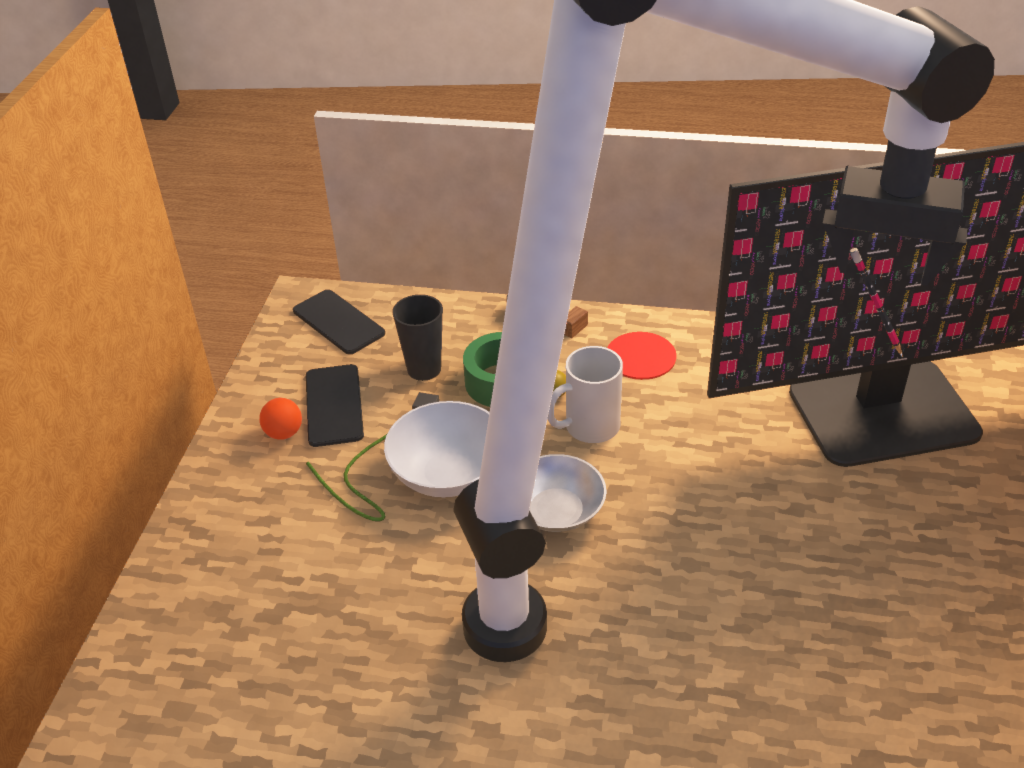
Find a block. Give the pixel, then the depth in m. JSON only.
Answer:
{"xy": [576, 321], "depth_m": 1.712}

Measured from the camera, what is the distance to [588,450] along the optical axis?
1.554 meters

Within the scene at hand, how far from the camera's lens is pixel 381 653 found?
1.326m

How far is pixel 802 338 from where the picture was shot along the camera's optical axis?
57.28 inches

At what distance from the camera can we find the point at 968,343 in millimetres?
1523

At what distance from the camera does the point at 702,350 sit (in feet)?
5.564

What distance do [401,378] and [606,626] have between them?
513 mm

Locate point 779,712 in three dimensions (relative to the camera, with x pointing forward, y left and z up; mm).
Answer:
(1253, -288, -354)

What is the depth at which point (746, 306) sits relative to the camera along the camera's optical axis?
4.592 ft

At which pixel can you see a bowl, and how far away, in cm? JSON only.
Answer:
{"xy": [438, 447], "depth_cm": 155.9}

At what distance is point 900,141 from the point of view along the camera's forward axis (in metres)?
1.066

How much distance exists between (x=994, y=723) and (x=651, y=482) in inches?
19.21

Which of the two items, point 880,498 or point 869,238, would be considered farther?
point 880,498

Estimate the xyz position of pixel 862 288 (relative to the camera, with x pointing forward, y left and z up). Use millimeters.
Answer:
(1419, -428, 116)

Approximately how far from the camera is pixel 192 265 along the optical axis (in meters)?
3.221

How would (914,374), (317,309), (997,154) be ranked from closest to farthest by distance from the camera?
(997,154), (914,374), (317,309)

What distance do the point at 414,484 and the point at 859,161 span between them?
0.932m

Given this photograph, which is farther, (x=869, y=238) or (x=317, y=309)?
(x=317, y=309)

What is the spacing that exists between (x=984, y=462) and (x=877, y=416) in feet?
0.479
